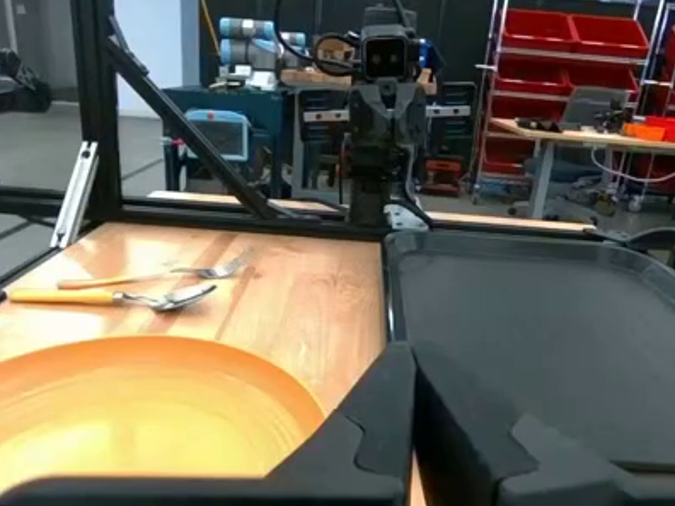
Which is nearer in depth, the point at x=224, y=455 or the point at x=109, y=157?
The point at x=224, y=455 is nearer.

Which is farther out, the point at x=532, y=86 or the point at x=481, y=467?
The more distant is the point at x=532, y=86.

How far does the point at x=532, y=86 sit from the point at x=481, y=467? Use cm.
Roughly 409.9 cm.

